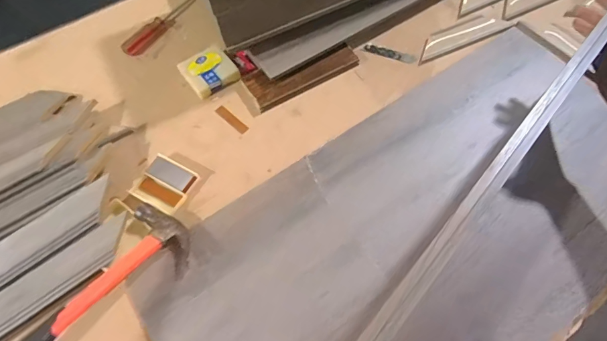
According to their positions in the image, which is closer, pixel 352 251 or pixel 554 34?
pixel 352 251

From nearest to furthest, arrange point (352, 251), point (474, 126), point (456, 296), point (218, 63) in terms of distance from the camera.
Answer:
point (456, 296), point (352, 251), point (474, 126), point (218, 63)

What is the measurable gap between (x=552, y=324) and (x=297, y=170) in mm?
371

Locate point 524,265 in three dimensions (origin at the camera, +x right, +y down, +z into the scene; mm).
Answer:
(282, 122, 461)

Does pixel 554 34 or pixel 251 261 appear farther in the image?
pixel 554 34

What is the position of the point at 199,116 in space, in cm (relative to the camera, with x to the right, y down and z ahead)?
(-15.6, -8.3, 59.2)

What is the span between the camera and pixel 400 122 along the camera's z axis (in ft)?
1.799

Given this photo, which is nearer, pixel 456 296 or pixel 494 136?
pixel 456 296

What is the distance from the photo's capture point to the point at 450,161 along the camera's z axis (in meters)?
0.532

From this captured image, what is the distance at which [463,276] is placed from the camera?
1.505 feet

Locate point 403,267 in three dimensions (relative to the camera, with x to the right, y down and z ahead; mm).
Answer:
(133, 129, 494)

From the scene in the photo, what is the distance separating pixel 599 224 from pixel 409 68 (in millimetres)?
352

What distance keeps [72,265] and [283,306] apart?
0.859 ft

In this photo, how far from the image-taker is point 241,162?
0.557 m

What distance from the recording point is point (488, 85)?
57.6 cm

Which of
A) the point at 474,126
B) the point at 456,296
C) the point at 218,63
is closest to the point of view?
the point at 456,296

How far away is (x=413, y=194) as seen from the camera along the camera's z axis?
52.9cm

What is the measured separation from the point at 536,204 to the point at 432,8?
1.265ft

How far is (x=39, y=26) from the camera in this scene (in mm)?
765

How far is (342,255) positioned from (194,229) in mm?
199

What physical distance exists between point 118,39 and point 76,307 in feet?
1.490

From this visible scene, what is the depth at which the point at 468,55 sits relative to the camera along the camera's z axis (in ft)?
1.955

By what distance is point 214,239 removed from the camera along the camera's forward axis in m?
0.508
